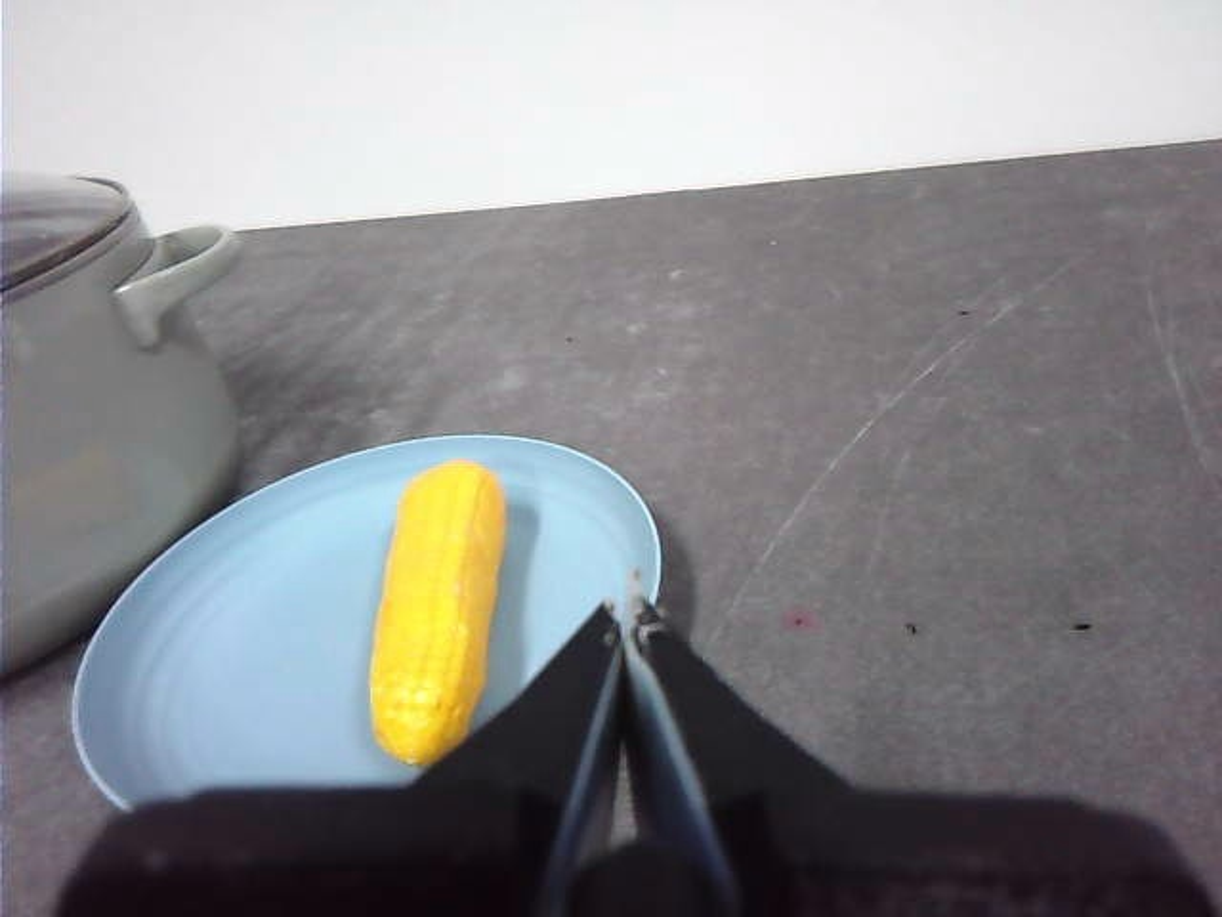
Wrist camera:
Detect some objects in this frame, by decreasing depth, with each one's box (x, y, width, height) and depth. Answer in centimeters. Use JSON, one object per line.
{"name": "gray pot", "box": [0, 174, 237, 498], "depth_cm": 32.1}
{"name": "light blue plate", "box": [73, 436, 588, 372], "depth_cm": 31.3}
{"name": "yellow corn cob", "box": [369, 460, 137, 304], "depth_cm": 25.9}

